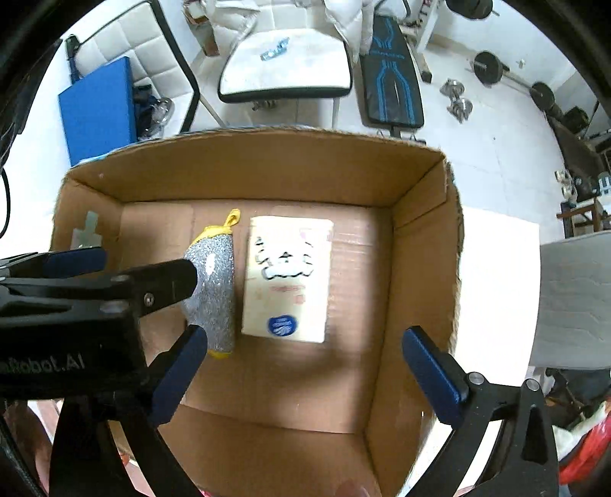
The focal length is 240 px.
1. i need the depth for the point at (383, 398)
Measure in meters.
The depth is 0.172 meters.
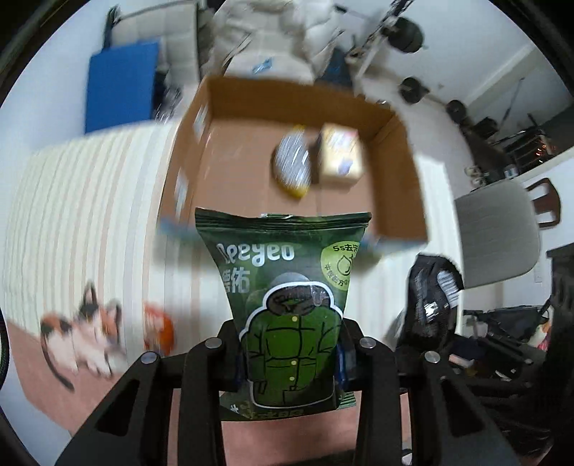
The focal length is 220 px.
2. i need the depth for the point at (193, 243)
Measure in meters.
The depth is 0.302 meters.
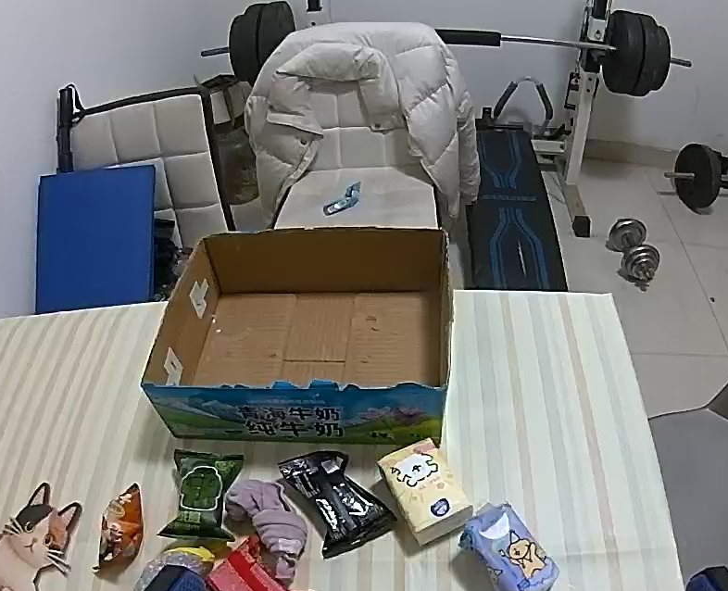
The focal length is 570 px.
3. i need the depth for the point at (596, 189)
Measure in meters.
The depth is 2.156 meters.
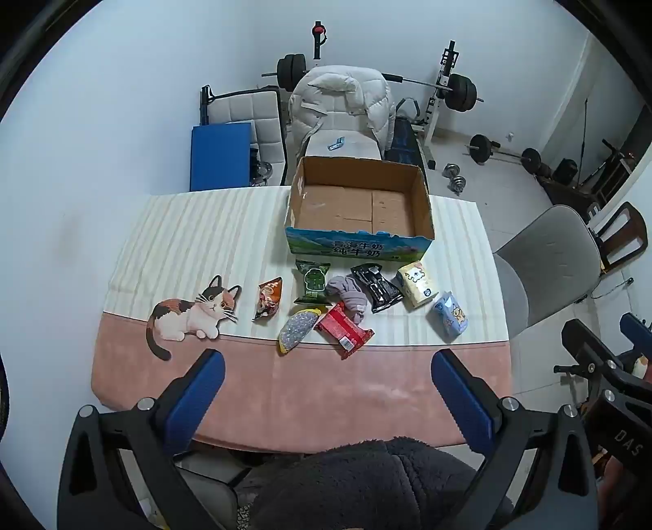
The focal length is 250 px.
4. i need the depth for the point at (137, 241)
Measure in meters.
The depth is 0.637 meters.
